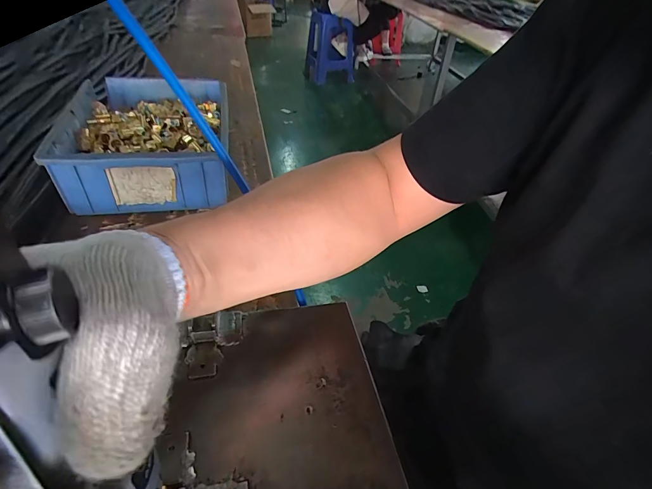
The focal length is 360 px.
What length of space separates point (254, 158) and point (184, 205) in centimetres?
18.4

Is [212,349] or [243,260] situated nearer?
[243,260]

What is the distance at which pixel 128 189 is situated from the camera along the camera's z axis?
433 mm

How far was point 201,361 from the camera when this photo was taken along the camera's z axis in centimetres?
29.4

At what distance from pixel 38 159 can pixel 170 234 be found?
30.1 centimetres

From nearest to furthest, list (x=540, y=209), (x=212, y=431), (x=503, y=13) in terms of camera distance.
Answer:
(x=540, y=209), (x=212, y=431), (x=503, y=13)

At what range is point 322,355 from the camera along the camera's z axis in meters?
0.313

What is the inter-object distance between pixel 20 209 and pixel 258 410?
0.380 m

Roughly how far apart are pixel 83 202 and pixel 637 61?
0.511 metres

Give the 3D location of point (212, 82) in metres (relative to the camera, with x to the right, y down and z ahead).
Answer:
(-0.191, -0.273, 0.603)

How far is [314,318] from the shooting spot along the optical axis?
345mm

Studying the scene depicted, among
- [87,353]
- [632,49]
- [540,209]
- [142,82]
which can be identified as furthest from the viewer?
[142,82]

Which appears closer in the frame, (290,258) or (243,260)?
(243,260)

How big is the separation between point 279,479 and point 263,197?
0.188 metres

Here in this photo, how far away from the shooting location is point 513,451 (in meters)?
0.262

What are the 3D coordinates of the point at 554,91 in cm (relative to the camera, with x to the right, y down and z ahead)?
(14.1, -9.5, 22.1)

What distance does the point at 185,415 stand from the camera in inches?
10.30

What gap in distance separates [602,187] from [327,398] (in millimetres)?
231

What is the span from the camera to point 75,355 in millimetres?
87

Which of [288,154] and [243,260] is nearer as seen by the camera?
[243,260]

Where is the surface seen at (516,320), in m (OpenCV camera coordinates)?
(0.136, 0.054, 0.256)

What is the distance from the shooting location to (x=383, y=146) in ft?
1.064

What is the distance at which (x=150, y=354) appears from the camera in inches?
3.72
